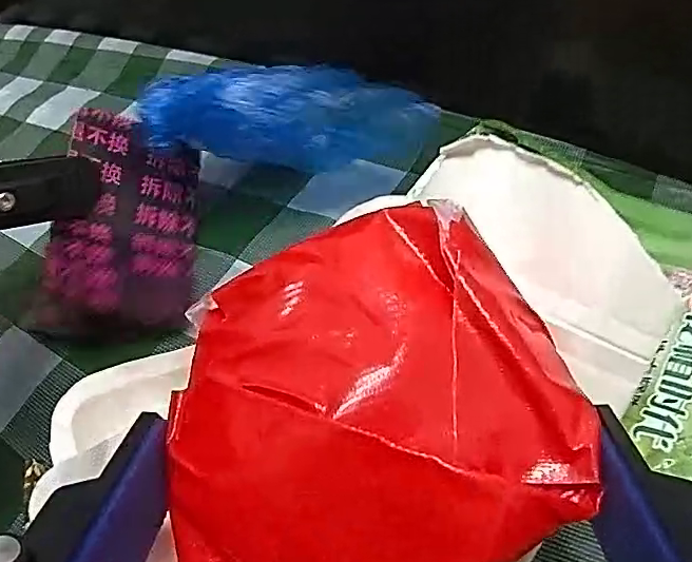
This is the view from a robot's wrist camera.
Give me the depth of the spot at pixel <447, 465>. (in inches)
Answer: 3.8 in
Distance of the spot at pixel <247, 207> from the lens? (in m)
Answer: 0.228 m
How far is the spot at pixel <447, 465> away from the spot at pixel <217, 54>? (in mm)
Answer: 252 mm
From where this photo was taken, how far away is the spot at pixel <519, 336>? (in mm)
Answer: 110 mm
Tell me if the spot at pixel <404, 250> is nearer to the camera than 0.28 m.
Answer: Yes
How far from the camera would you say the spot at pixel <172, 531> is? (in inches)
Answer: 4.4 in
